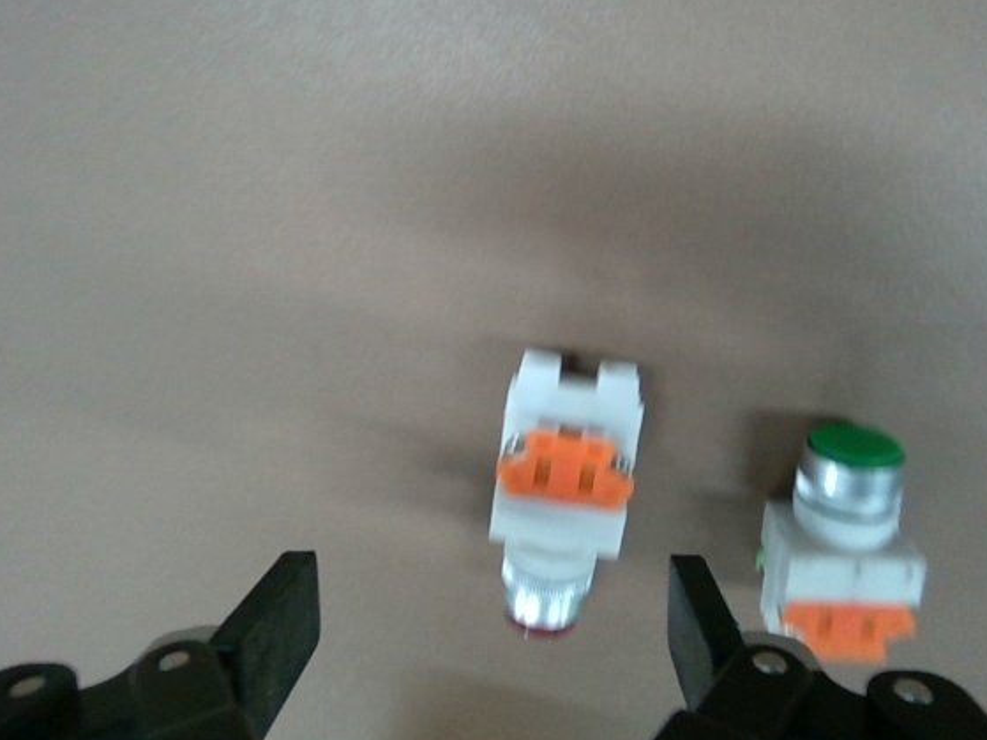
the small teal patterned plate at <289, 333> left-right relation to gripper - Small teal patterned plate not found.
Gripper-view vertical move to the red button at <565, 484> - Up.
